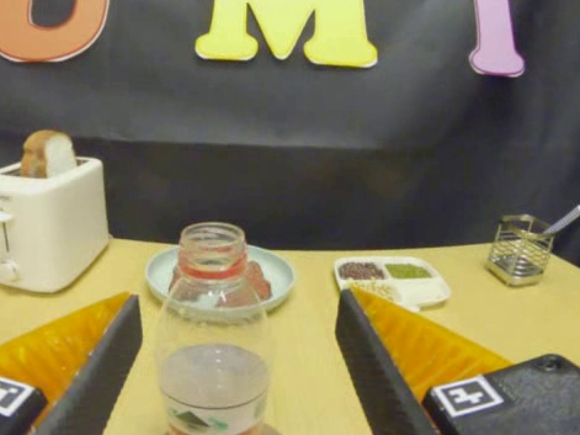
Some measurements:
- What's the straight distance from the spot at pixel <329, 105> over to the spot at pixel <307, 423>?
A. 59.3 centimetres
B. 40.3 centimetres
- A
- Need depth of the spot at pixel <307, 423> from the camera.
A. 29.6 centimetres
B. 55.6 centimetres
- A
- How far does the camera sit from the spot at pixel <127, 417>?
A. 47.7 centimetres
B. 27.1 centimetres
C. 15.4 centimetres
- B
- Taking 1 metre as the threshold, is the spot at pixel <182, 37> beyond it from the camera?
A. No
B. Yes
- A
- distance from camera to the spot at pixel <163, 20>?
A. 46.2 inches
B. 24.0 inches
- B
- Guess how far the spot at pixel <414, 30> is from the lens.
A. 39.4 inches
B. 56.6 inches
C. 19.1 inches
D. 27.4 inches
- D
